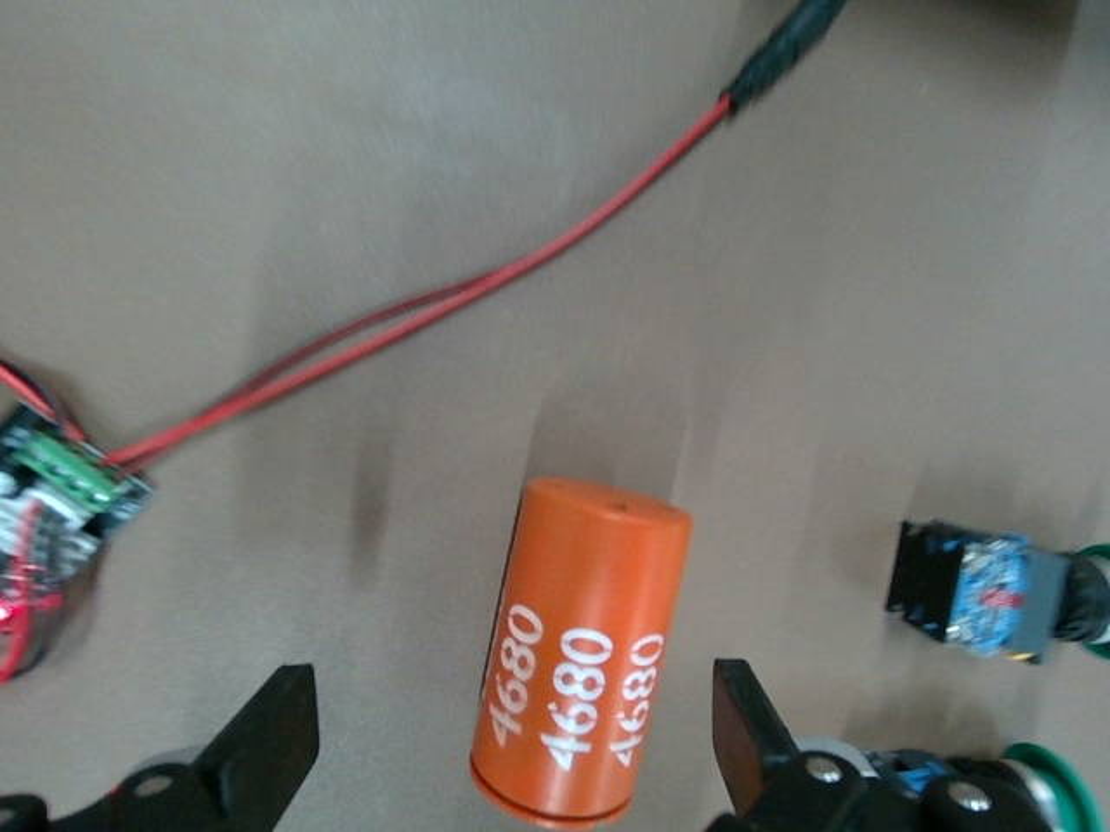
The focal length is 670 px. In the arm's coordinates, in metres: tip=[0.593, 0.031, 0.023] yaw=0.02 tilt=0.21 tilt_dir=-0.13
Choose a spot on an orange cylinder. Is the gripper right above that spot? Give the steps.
Orange cylinder: pixel (581, 666)
Where the gripper would land: (518, 677)
Gap right in the image ≈ 0.014 m
Gap up in the image ≈ 0.005 m
Image right, in the arm's axes = (cos(yaw), sin(yaw)) = (cos(0.02), sin(0.02)) = (1.000, 0.020)
Image up, in the arm's axes = (-sin(yaw), cos(yaw)) = (-0.020, 1.000)
Move = gap right · image right + gap up · image up = 0.014 · (1.000, 0.020) + 0.005 · (-0.020, 1.000) = (0.014, 0.005) m
New position = tip + move = (0.593, 0.031) + (0.014, 0.005) = (0.607, 0.036) m
Distance to move = √(0.014² + 0.005²) = 0.015 m
Lined up (within 0.02 m)? 0.015 < 0.02, so yes
